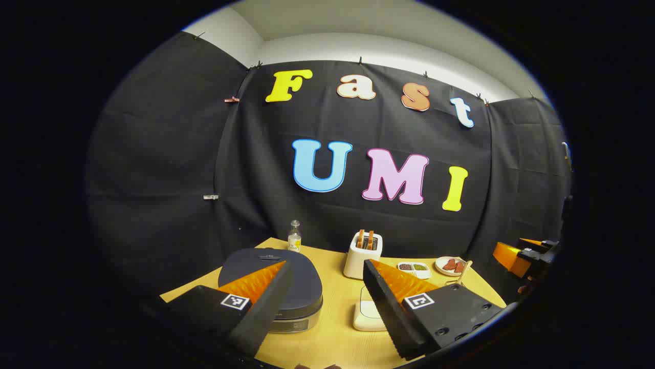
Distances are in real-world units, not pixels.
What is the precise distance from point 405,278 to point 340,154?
805mm

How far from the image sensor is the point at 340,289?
0.481 metres

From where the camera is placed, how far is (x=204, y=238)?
78.5cm

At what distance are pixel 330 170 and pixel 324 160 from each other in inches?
2.83

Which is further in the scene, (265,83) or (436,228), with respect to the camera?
(265,83)

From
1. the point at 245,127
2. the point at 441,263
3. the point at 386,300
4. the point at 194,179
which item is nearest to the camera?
the point at 386,300

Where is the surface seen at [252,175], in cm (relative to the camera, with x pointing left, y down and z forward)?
(44.7, -8.6, 89.0)

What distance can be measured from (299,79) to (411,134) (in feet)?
2.765

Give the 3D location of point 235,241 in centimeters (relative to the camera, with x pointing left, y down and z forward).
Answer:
(59.8, 39.5, 88.8)

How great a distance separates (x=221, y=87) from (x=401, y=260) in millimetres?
1630

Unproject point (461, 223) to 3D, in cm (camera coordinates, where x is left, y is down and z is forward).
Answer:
(-84.3, 25.5, 74.8)

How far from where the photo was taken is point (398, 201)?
807mm

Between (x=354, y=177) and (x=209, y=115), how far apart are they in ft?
3.273

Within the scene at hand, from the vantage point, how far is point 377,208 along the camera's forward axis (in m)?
0.823

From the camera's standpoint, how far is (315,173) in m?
0.870

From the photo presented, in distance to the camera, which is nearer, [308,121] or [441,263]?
[441,263]

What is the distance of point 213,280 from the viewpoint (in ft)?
1.251

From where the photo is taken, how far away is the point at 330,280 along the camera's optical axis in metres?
0.532

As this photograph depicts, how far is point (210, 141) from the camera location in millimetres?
801

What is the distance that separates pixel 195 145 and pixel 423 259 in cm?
148.3

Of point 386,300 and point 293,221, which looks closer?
point 386,300

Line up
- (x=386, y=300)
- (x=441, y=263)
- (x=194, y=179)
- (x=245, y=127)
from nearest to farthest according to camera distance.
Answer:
(x=386, y=300), (x=441, y=263), (x=194, y=179), (x=245, y=127)

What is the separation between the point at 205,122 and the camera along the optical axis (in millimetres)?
718
